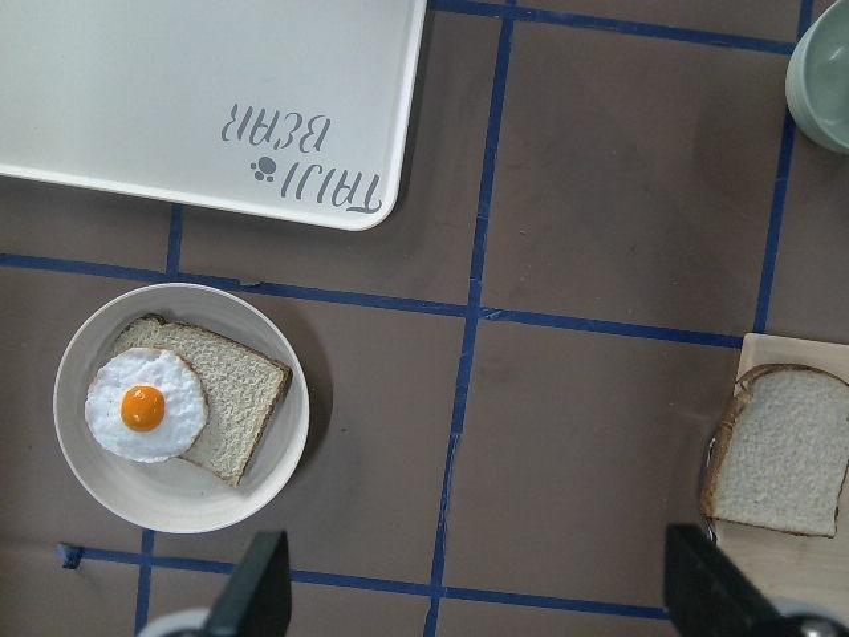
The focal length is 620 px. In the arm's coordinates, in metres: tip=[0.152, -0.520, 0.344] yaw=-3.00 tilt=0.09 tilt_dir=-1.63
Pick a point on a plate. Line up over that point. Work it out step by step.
Plate: pixel (173, 496)
Where the gripper would land: (436, 380)
Error right in the picture ≈ -0.220 m
Error up in the picture ≈ -0.091 m
Picture right, in the arm's axes = (cos(yaw), sin(yaw)) = (cos(-3.00), sin(-3.00)) = (-0.990, -0.141)
Picture up, in the arm's axes = (-sin(yaw), cos(yaw)) = (0.141, -0.990)
Move = error right × picture right + error up × picture up = -0.220 × (-0.990, -0.141) + (-0.091) × (0.141, -0.990) = (0.205, 0.121) m
Target = tip + move = (0.152, -0.520) + (0.205, 0.121) = (0.357, -0.399) m
Distance to move = √(0.205² + 0.121²) = 0.238 m
Lined up already (within 0.02 m)? 0.238 ≥ 0.02, so no
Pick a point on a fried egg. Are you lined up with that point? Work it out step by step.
Fried egg: pixel (146, 401)
Where the gripper would land: (436, 380)
Error right in the picture ≈ -0.225 m
Error up in the picture ≈ -0.006 m
Picture right, in the arm's axes = (cos(yaw), sin(yaw)) = (cos(-3.00), sin(-3.00)) = (-0.990, -0.141)
Picture up, in the arm's axes = (-sin(yaw), cos(yaw)) = (0.141, -0.990)
Move = error right × picture right + error up × picture up = -0.225 × (-0.990, -0.141) + (-0.006) × (0.141, -0.990) = (0.222, 0.038) m
Target = tip + move = (0.152, -0.520) + (0.222, 0.038) = (0.374, -0.482) m
Distance to move = √(0.222² + 0.038²) = 0.225 m
Lined up (within 0.02 m)? 0.225 ≥ 0.02, so no
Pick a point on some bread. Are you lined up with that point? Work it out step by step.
Bread: pixel (776, 471)
Where the gripper would land: (436, 380)
Error right in the picture ≈ 0.275 m
Error up in the picture ≈ -0.081 m
Picture right, in the arm's axes = (cos(yaw), sin(yaw)) = (cos(-3.00), sin(-3.00)) = (-0.990, -0.141)
Picture up, in the arm's axes = (-sin(yaw), cos(yaw)) = (0.141, -0.990)
Move = error right × picture right + error up × picture up = 0.275 × (-0.990, -0.141) + (-0.081) × (0.141, -0.990) = (-0.284, 0.041) m
Target = tip + move = (0.152, -0.520) + (-0.284, 0.041) = (-0.132, -0.479) m
Distance to move = √((-0.284)² + 0.041²) = 0.287 m
Lined up (within 0.02 m)? 0.287 ≥ 0.02, so no
